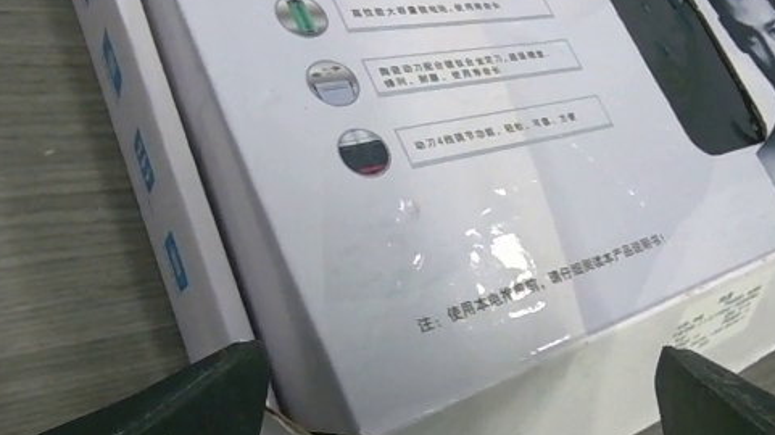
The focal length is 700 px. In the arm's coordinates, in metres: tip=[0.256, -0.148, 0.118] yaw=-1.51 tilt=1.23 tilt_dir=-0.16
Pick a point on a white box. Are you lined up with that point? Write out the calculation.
White box: pixel (469, 401)
Where the gripper would land if lowered vertically: (451, 361)
Offset right in the image ~ 0.006 m
Offset up in the image ~ -0.008 m
Image right, in the arm's axes = (cos(yaw), sin(yaw)) = (cos(-1.51), sin(-1.51)) = (0.061, -0.998)
Image up, in the arm's axes = (-sin(yaw), cos(yaw)) = (0.998, 0.061)
Move = offset right * image right + offset up * image up = 0.006 * (0.061, -0.998) + (-0.008) * (0.998, 0.061) = (-0.008, -0.006) m
Target = tip + move = (0.256, -0.148) + (-0.008, -0.006) = (0.248, -0.154) m
Distance to move = sqrt((-0.008)**2 + (-0.006)**2) = 0.010 m
Lined up (within 0.02 m)? 0.010 < 0.02, so yes
